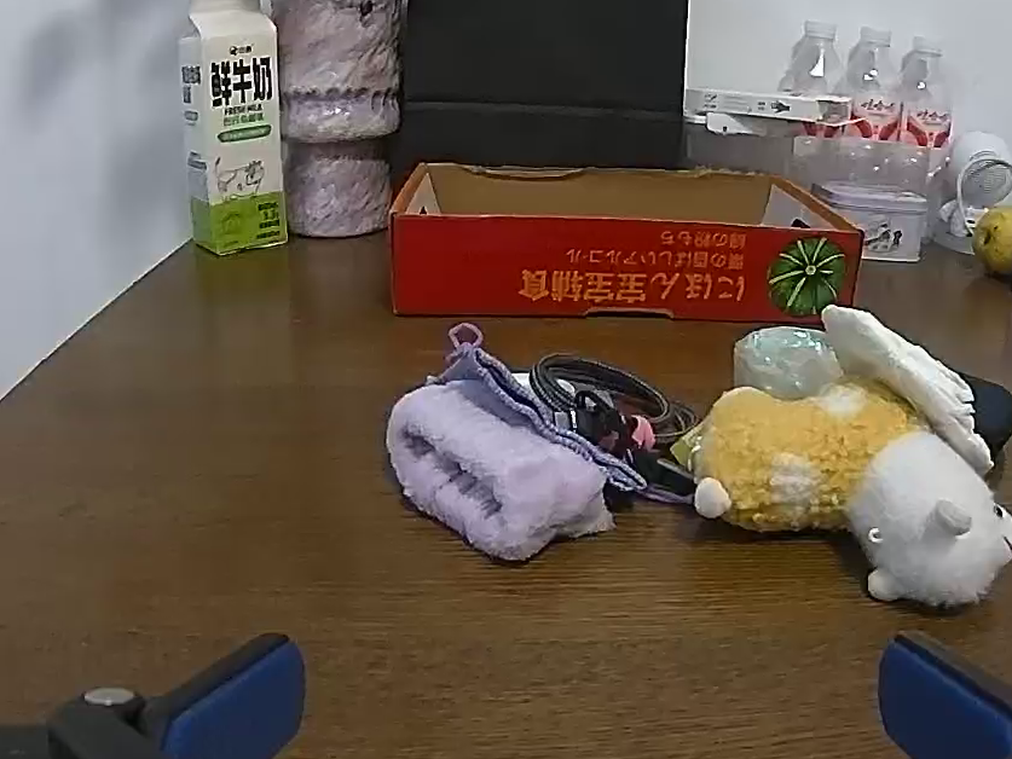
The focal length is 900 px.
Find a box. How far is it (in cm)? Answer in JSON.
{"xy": [479, 243], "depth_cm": 58.1}
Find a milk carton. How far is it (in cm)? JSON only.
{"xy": [231, 100], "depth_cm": 69.7}
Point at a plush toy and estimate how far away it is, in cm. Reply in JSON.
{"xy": [883, 456], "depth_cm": 34.2}
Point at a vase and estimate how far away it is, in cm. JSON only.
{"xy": [339, 35], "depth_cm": 71.7}
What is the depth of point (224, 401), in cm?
46.8
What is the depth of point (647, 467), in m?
0.396
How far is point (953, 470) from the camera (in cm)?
33.1
